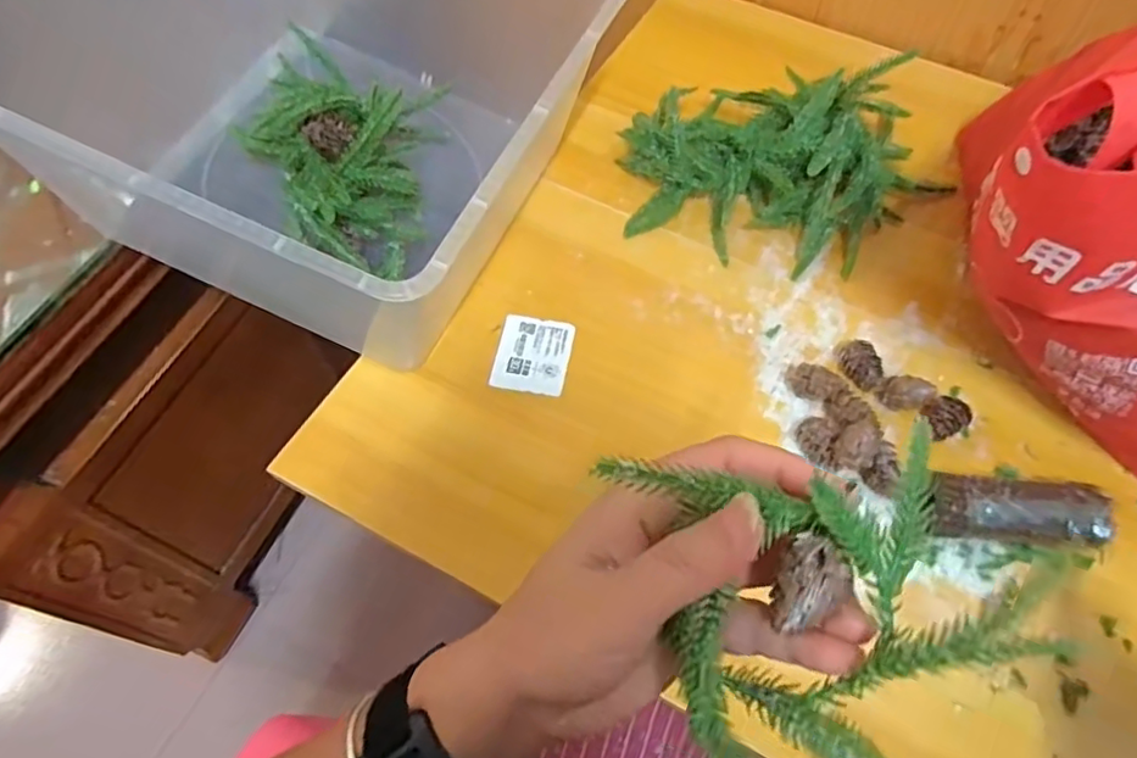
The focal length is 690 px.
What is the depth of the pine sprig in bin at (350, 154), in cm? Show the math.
Opposite edges: (235, 130), (421, 212)
True size ~ 14.3 cm
Size in pixels = sqrt((421 - 235)**2 + (212 - 130)**2) = 203 px
Distance = focal length * true size / size in pixels = 690 * 14.3 / 203 = 48.6 cm
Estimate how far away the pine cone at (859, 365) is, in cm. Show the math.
Opposite edges: (840, 344), (880, 383)
True size ~ 3.7 cm
Size in pixels = sqrt((880 - 840)**2 + (383 - 344)**2) = 56 px
Distance = focal length * true size / size in pixels = 690 * 3.7 / 56 = 45.6 cm
